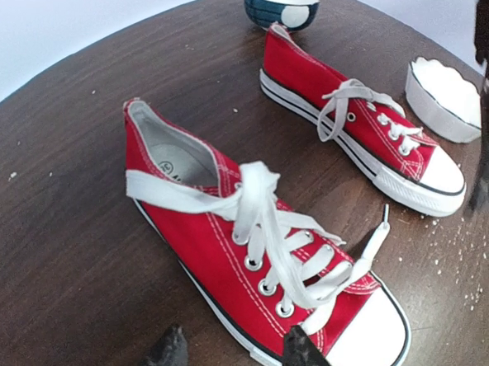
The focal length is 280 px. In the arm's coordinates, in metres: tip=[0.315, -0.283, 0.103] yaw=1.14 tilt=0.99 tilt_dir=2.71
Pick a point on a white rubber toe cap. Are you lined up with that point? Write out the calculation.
White rubber toe cap: pixel (370, 350)
Going straight down, the gripper lands at: (232, 344)
Offset right in the image: about 0.079 m
Offset up in the image: about -0.011 m
Image right, in the arm's axes = (cos(yaw), sin(yaw)) = (cos(1.14), sin(1.14)) = (0.418, 0.909)
Image up, in the arm's axes = (-sin(yaw), cos(yaw)) = (-0.909, 0.418)
Move = offset right * image right + offset up * image up = 0.079 * (0.418, 0.909) + (-0.011) * (-0.909, 0.418) = (0.043, 0.067) m
New position = tip + move = (0.315, -0.283) + (0.043, 0.067) = (0.358, -0.216) m
Distance to move = sqrt(0.043^2 + 0.067^2) = 0.080 m
Lined up (within 0.02 m)? 0.080 >= 0.02, so no
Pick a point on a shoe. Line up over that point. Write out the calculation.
Shoe: pixel (405, 163)
Going straight down, the gripper lands at: (232, 344)
Offset right in the image: about 0.143 m
Offset up in the image: about 0.126 m
Image right, in the arm's axes = (cos(yaw), sin(yaw)) = (cos(1.14), sin(1.14)) = (0.418, 0.909)
Image up, in the arm's axes = (-sin(yaw), cos(yaw)) = (-0.909, 0.418)
Move = offset right * image right + offset up * image up = 0.143 * (0.418, 0.909) + 0.126 * (-0.909, 0.418) = (-0.055, 0.183) m
New position = tip + move = (0.315, -0.283) + (-0.055, 0.183) = (0.260, -0.100) m
Distance to move = sqrt((-0.055)^2 + 0.183^2) = 0.191 m
Lined up to begin with (within 0.02 m)? 0.191 >= 0.02, so no
